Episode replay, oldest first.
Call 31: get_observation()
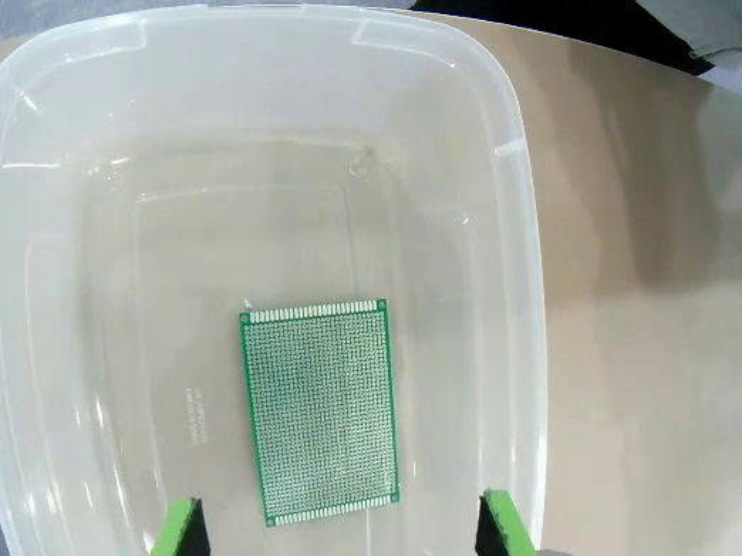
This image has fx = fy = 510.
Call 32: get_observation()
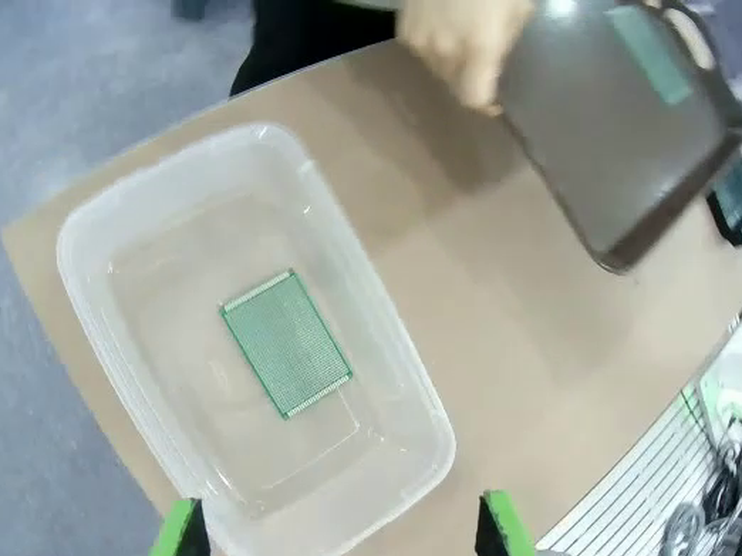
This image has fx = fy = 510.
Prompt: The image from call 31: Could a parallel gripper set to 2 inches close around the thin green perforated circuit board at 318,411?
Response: No.

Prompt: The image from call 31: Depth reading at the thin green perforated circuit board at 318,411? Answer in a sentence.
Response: It's 10.7 inches away.

